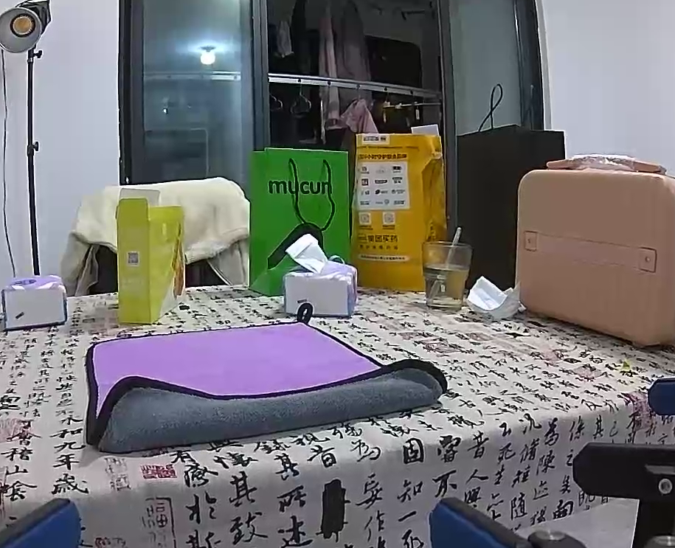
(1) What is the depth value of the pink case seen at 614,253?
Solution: Estimated at 708 mm.
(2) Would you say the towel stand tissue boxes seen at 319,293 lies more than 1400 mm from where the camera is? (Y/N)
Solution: N
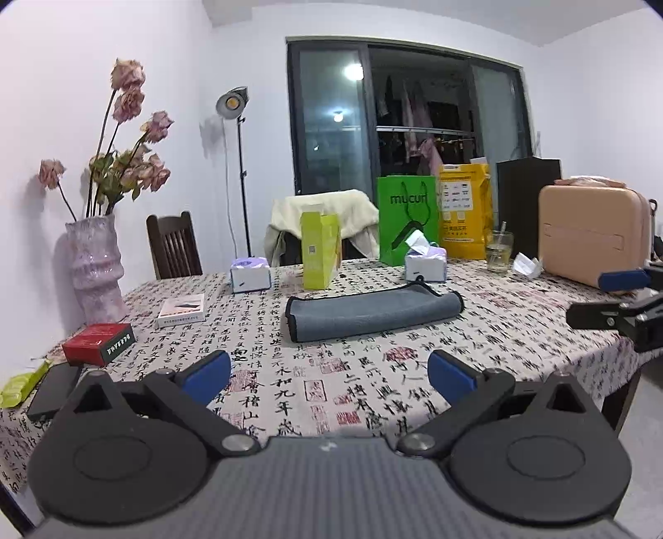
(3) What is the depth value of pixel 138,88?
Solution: Estimated at 436 mm.
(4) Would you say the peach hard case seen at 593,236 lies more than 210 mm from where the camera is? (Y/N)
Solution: Y
